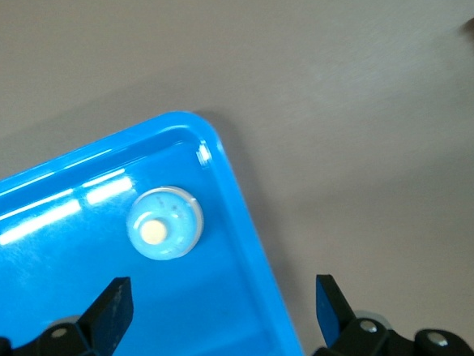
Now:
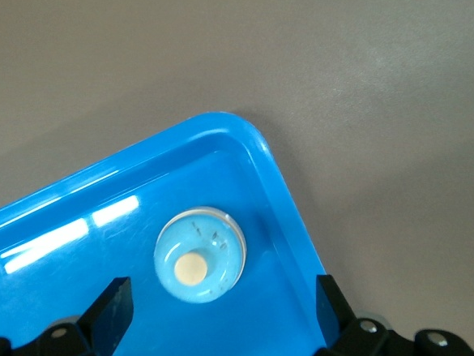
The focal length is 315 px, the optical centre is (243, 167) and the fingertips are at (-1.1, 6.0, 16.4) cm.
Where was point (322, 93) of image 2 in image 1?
[271, 100]
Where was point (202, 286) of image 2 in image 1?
[162, 246]
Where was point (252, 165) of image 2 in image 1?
[208, 157]
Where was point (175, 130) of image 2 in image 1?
[148, 123]
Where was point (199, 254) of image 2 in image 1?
[161, 221]
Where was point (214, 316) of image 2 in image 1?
[174, 273]
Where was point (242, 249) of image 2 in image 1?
[198, 221]
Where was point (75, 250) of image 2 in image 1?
[66, 216]
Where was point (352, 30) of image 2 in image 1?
[298, 49]
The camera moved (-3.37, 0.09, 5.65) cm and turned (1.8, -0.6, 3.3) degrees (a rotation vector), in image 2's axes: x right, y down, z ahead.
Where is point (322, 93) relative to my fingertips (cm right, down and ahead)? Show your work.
Match in image 1: (271, 100)
Lens distortion: small
Corrected for the turn = (271, 100) rotated by (-1.8, 0.6, -3.3) degrees = (271, 109)
Shift in x = 271 - 322 = -51 px
Pixels from centre = 271 - 243 = 28 px
Depth = (focal length * move right - pixels from centre * move ahead) / shift = (315 * (-3.37) - 28 * 5.65) / (-51) = (-1061.55 - 158.2) / (-51) = -1219.75 / (-51) = 23.9 cm
Right of the camera = (x - centre x) * depth / focal length = (322 - 243) * 23.9 / 315 = 6.0 cm
Down from the camera = (y - centre y) * depth / focal length = (93 - 167) * 23.9 / 315 = -5.6 cm
From the fingertips = (right, down, depth) - fingertips = (6.0, -5.6, 23.9) - (-1.1, 6.0, 16.4) = (7.1, -11.6, 7.5) cm
If I closed now, would that point be between the fingertips? no
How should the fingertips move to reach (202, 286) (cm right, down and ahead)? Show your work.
Match in image 1: (162, 246)
Lens distortion: small
Corrected for the turn = (162, 246) rotated by (-1.8, 0.6, -3.3) degrees = (170, 261)
Shift in x = 170 - 202 = -32 px
Pixels from centre = 170 - 243 = -73 px
Depth = (focal length * move right - pixels from centre * move ahead) / shift = (315 * (-3.37) - (-73) * 5.65) / (-32) = (-1061.55 - (-412.45)) / (-32) = -649.1 / (-32) = 20.3 cm
Right of the camera = (x - centre x) * depth / focal length = (202 - 243) * 20.3 / 315 = -2.6 cm
Down from the camera = (y - centre y) * depth / focal length = (286 - 167) * 20.3 / 315 = 7.7 cm
From the fingertips = (right, down, depth) - fingertips = (-2.6, 7.7, 20.3) - (-1.1, 6.0, 16.4) = (-1.5, 1.7, 3.9) cm
If I closed now, would that point be between the fingertips? no
